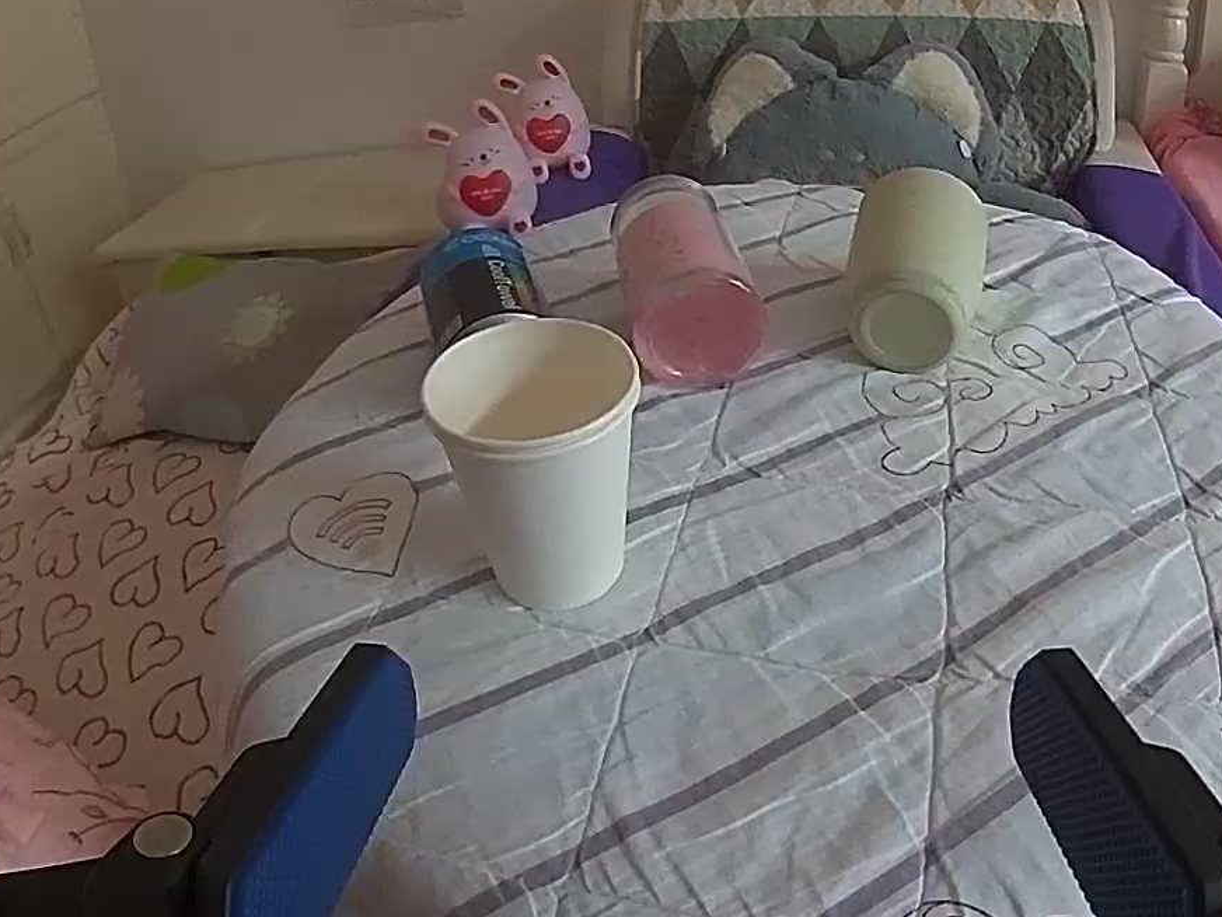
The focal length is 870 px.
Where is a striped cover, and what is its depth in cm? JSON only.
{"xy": [936, 593], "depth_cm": 32.4}
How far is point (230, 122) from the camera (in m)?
1.68
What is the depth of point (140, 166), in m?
1.80
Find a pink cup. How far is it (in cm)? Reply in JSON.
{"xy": [684, 292], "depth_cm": 41.7}
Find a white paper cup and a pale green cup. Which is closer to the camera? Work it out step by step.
White paper cup: at (544, 467), depth ≈ 27.6 cm
Pale green cup: at (915, 285), depth ≈ 41.5 cm
Comparison: 27.6 < 41.5
Closer to the camera: white paper cup
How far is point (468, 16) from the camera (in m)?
1.44
